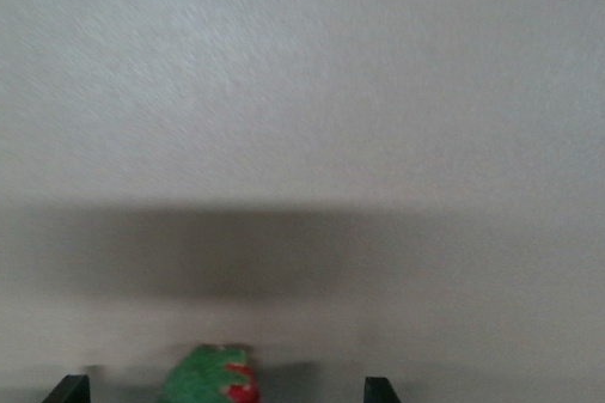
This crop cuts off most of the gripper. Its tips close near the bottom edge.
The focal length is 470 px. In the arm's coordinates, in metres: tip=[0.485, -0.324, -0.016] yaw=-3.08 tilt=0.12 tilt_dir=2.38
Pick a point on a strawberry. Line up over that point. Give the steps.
Strawberry: at (209, 401)
Where the gripper would land: (228, 387)
Gap right in the picture: about -0.005 m
Gap up in the picture: about 0.012 m, after correcting for the viewing angle (in raw pixels, the point is below the landing spot)
Picture right, in the arm's axes = (cos(yaw), sin(yaw)) = (cos(-3.08), sin(-3.08)) = (-0.998, -0.062)
Picture up, in the arm's axes = (-sin(yaw), cos(yaw)) = (0.062, -0.998)
Move = gap right * picture right + gap up * picture up = -0.005 * (-0.998, -0.062) + 0.012 * (0.062, -0.998) = (0.006, -0.012) m
New position = tip + move = (0.485, -0.324) + (0.006, -0.012) = (0.491, -0.336) m
Length of the move = sqrt(0.006^2 + (-0.012)^2) = 0.013 m
Lined up to begin with (within 0.02 m)? 0.013 < 0.02, so yes
